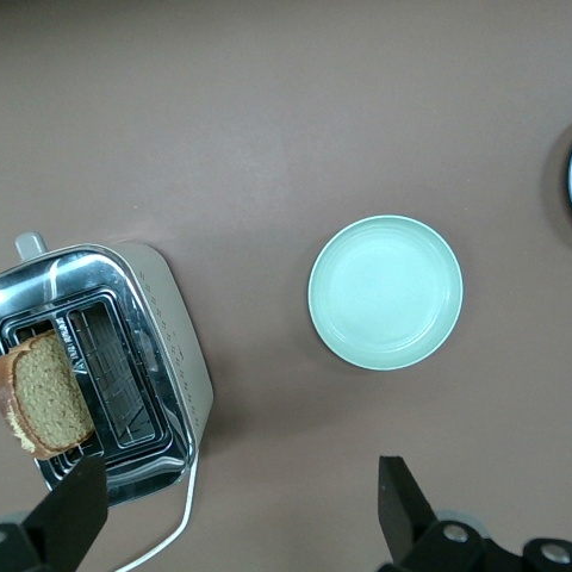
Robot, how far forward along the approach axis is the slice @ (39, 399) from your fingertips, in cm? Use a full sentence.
Moving straight along its axis, the tool tip reaches the level of the slice @ (39, 399) after 23.3 centimetres.

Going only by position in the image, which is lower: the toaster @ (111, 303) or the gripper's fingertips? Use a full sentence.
In the image, the gripper's fingertips appear lower than the toaster @ (111, 303).

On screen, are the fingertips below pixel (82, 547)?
No.

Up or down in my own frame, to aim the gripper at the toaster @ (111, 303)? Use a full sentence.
For pointing at the toaster @ (111, 303), the required vertical shift in the end effector's frame is up.

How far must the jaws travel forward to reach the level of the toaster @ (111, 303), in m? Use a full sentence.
The remaining forward travel before the fingers are even with the toaster @ (111, 303) is 0.259 metres.

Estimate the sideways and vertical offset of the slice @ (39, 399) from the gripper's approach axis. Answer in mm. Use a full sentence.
The in-plane displacement from the gripper axis to the slice @ (39, 399) amounts to 194 millimetres left and 53 millimetres down.

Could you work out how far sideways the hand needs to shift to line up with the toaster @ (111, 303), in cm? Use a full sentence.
The left/right displacement of the toaster @ (111, 303) relative to the tool tip is 13.8 centimetres left.

